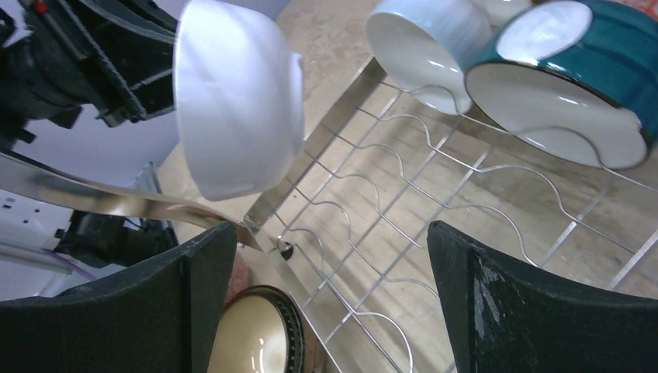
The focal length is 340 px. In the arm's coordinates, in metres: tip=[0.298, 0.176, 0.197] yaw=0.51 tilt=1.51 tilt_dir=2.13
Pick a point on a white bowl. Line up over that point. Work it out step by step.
White bowl: at (238, 74)
Where the gripper would land: (466, 313)
Gap right in the image: about -0.014 m
Gap up in the image: about 0.059 m
Image right, in the arm's axes = (cos(yaw), sin(yaw)) = (cos(0.51), sin(0.51)) = (0.873, 0.488)
Image up, in the arm's axes = (-sin(yaw), cos(yaw)) = (-0.488, 0.873)
Move = gap right * image right + gap up * image up = -0.014 * (0.873, 0.488) + 0.059 * (-0.488, 0.873) = (-0.041, 0.045) m
New position = tip + move = (0.298, 0.176) + (-0.041, 0.045) = (0.257, 0.221) m
Length of the move = sqrt((-0.041)^2 + 0.045^2) = 0.061 m
Lined up before the move (within 0.02 m)? 0.061 >= 0.02, so no
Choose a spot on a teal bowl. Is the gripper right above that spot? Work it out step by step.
Teal bowl: at (560, 100)
Where the gripper would land: (466, 313)
Gap right in the image: about 0.112 m
Gap up in the image: about 0.101 m
Image right, in the arm's axes = (cos(yaw), sin(yaw)) = (cos(0.51), sin(0.51)) = (0.873, 0.488)
Image up, in the arm's axes = (-sin(yaw), cos(yaw)) = (-0.488, 0.873)
Move = gap right * image right + gap up * image up = 0.112 * (0.873, 0.488) + 0.101 * (-0.488, 0.873) = (0.048, 0.143) m
New position = tip + move = (0.298, 0.176) + (0.048, 0.143) = (0.346, 0.319) m
Length of the move = sqrt(0.048^2 + 0.143^2) = 0.151 m
Lined up (within 0.02 m)? 0.151 >= 0.02, so no
